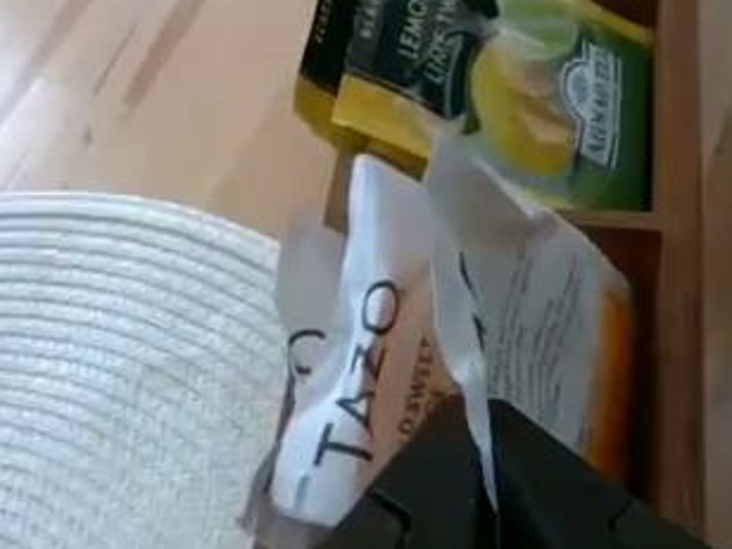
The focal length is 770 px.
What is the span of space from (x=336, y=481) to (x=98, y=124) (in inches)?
7.30

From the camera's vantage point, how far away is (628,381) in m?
0.15

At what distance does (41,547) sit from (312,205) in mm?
117

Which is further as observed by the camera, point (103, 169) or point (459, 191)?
point (103, 169)

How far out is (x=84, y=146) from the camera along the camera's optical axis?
0.26 metres

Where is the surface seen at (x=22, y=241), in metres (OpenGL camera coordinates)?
(-0.106, 0.010, -0.245)

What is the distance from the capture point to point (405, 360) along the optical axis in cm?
12.5

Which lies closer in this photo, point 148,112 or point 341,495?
point 341,495

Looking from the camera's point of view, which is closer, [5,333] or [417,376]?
[417,376]

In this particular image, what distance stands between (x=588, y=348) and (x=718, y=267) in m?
0.08

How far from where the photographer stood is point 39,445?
0.698 ft

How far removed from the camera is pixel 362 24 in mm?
160

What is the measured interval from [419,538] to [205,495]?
0.470ft

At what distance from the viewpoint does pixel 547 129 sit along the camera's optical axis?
16.4 centimetres

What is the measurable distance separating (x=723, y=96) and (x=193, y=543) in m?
0.19

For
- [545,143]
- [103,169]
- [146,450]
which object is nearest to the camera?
[545,143]

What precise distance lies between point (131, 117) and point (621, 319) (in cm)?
18.1

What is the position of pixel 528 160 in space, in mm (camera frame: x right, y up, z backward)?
(34, 24, -160)

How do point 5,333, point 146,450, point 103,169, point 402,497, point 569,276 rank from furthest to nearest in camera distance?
point 103,169
point 5,333
point 146,450
point 569,276
point 402,497

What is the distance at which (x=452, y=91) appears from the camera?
15.8 centimetres

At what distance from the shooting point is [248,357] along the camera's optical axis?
0.21 m

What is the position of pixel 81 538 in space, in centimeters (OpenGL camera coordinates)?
(-7.2, -6.8, -19.8)

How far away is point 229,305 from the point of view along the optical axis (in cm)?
22.0
